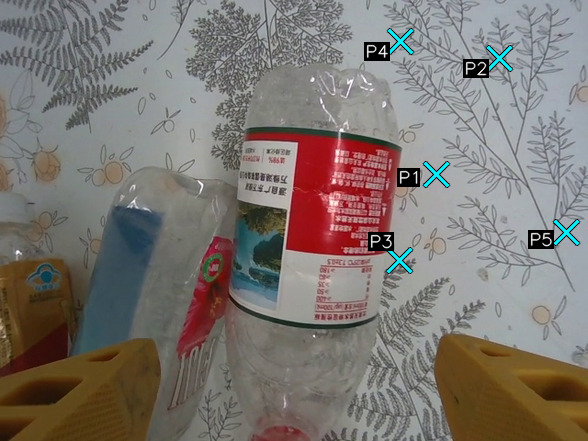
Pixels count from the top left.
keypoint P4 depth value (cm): 18.4
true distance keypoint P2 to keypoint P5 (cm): 9.0
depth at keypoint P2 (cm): 17.6
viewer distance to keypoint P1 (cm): 17.9
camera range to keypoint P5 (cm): 16.9
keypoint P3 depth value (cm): 18.0
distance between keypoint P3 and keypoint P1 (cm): 4.7
